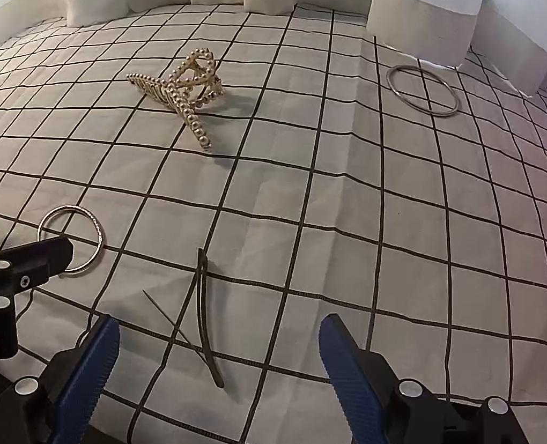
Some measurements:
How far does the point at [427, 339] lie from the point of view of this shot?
6.0 inches or so.
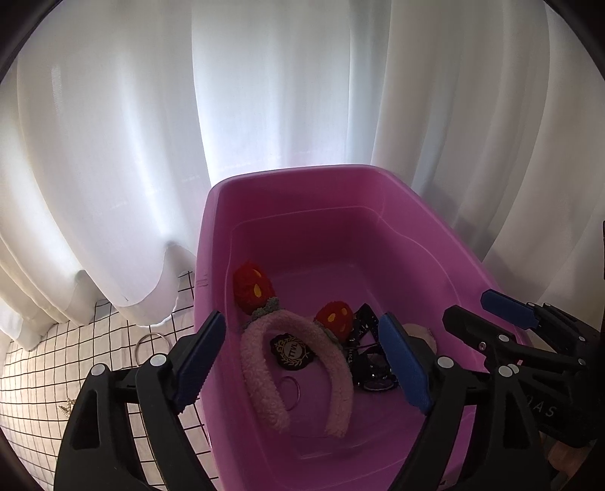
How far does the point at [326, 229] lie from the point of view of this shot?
14.2 inches or so.
